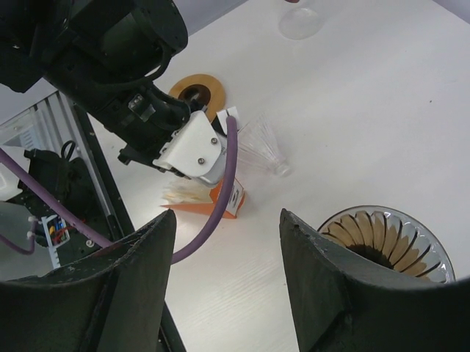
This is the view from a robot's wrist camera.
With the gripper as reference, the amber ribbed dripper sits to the right.
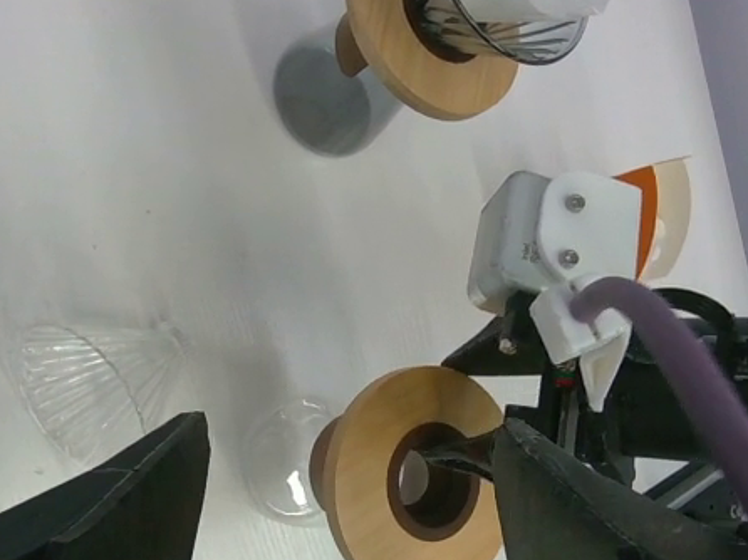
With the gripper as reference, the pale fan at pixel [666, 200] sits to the right.
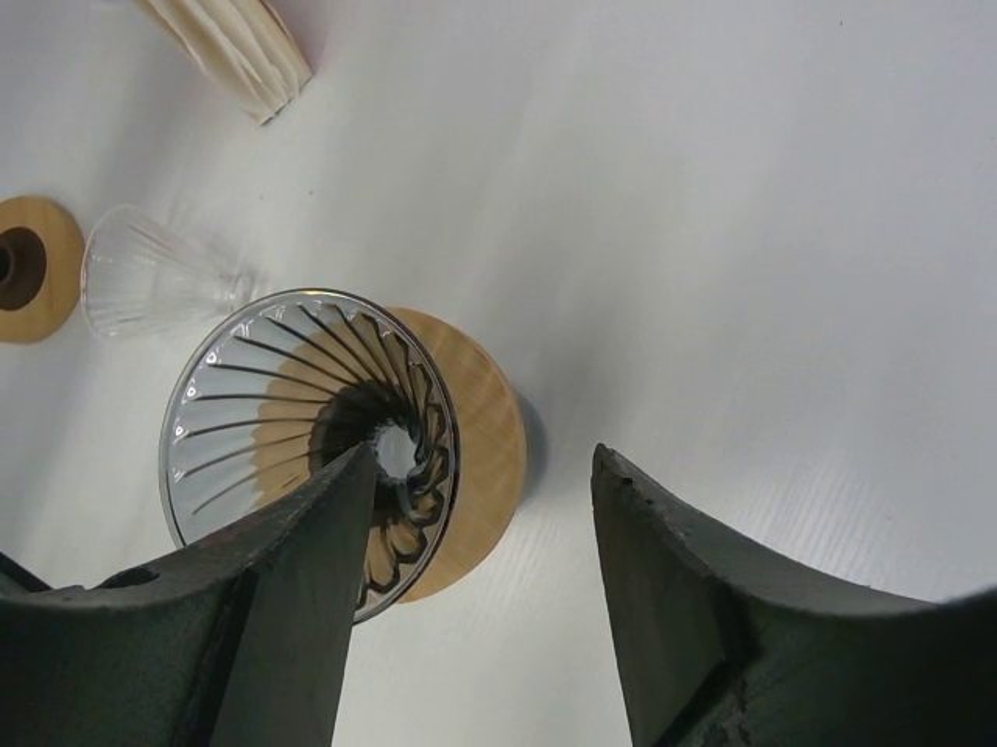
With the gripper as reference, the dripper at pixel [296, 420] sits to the left.
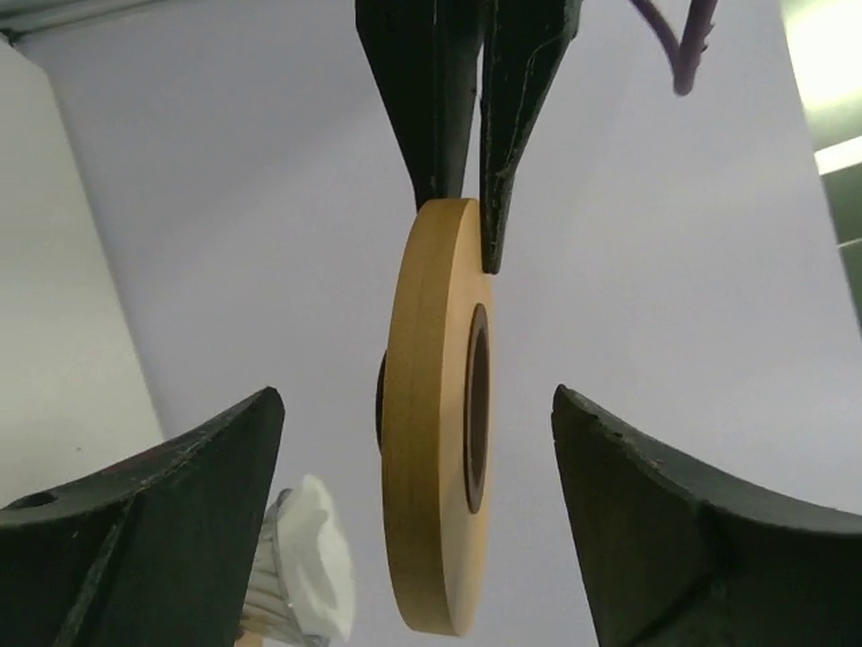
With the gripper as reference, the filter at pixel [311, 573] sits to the left.
